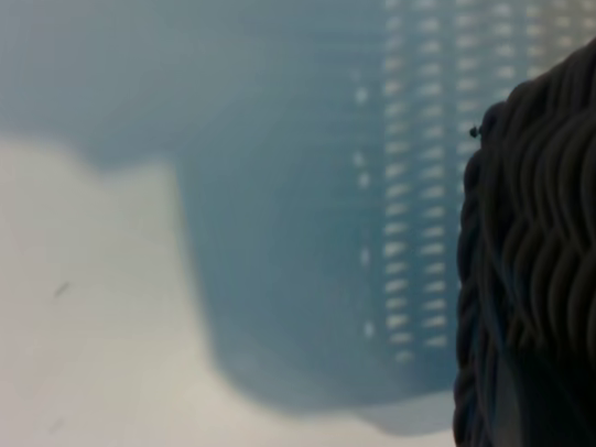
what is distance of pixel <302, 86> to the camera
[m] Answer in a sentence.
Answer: The range from the camera to pixel <302, 86> is 0.18 m.
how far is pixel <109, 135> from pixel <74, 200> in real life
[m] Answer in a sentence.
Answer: The segment joining pixel <74, 200> and pixel <109, 135> has a length of 0.02 m.
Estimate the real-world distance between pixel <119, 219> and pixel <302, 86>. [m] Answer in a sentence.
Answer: A string stretched from pixel <119, 219> to pixel <302, 86> would measure 0.07 m.
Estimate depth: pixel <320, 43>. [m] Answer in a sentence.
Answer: From where the picture was taken, pixel <320, 43> is about 0.18 m away.
